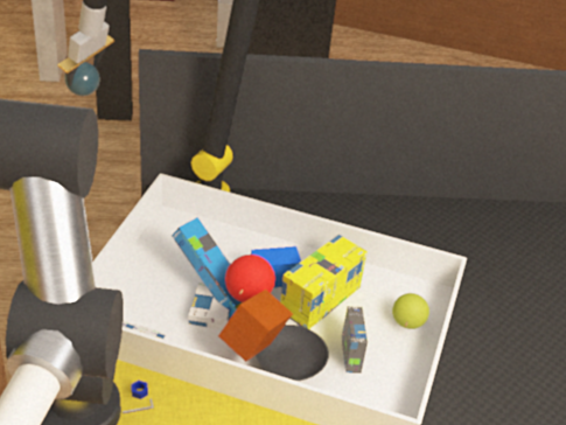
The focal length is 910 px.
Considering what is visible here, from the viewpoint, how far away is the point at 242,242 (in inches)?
68.44

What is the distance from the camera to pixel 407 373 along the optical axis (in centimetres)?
151.6

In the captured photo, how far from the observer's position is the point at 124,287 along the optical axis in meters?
1.616

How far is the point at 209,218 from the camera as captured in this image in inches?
70.24

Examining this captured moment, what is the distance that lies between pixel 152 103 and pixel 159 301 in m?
0.401

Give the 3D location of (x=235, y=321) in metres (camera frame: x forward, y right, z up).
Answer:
(1.431, -0.075, -0.172)

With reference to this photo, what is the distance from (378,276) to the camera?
66.78 inches

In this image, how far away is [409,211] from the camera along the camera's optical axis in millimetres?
1862

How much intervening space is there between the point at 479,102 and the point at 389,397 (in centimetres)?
63.5

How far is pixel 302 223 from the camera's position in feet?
5.625

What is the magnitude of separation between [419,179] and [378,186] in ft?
0.279

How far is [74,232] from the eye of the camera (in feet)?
3.329

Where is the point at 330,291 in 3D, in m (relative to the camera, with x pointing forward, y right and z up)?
(1.567, 0.082, -0.135)
